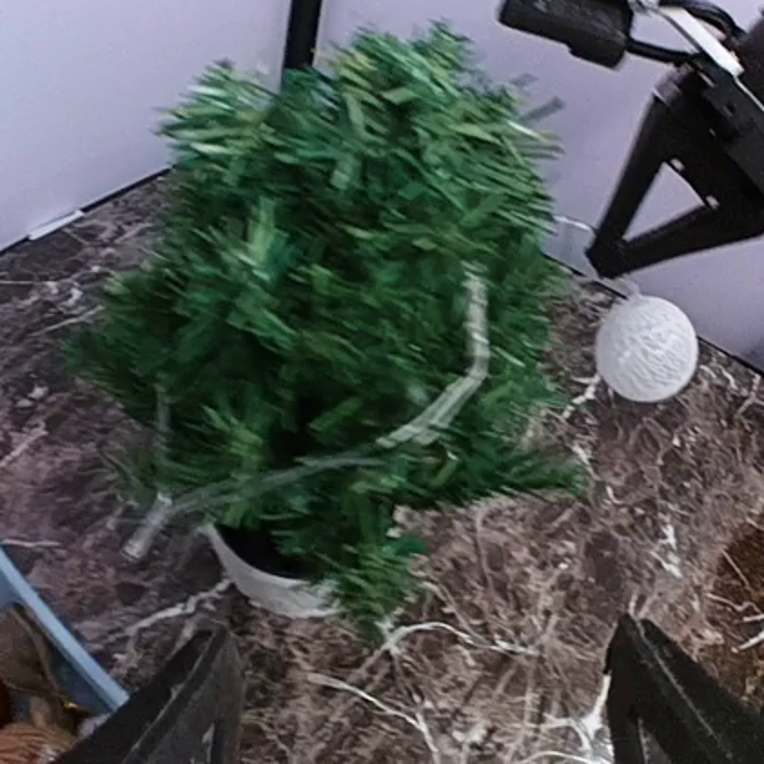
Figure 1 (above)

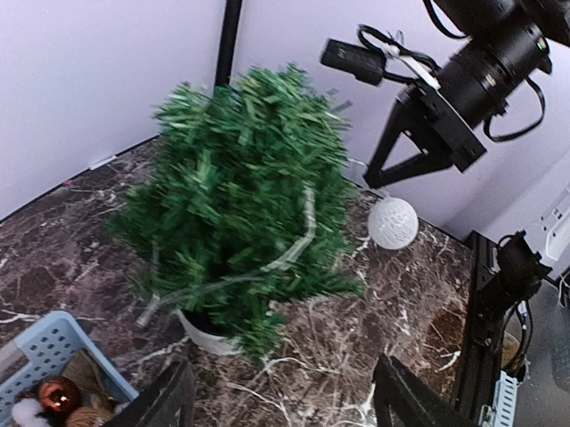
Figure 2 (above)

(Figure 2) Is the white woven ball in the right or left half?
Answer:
Right
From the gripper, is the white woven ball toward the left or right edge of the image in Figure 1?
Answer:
Right
